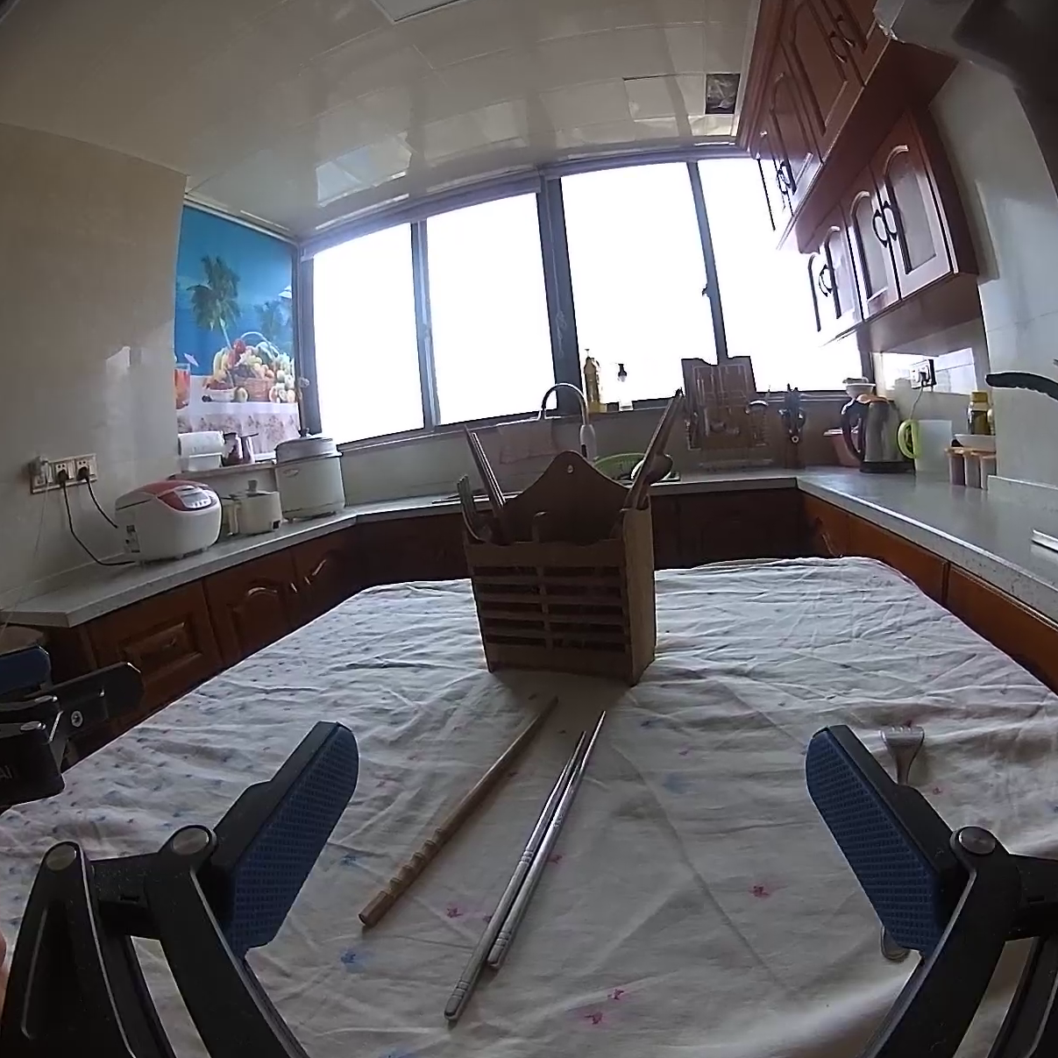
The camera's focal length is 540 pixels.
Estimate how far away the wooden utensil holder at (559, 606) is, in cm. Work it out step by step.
Physical size ≈ 15.6 cm
Edge pixels: (479, 621), (654, 588)
Size in pixels = √((654 - 479)² + (621 - 588)²) = 178 px
Distance from the camera = focal length · physical size / size in pixels = 540 · 15.6 / 178 = 47.3 cm
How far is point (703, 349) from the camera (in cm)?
212.5
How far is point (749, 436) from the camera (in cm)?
182.5
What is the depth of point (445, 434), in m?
2.256
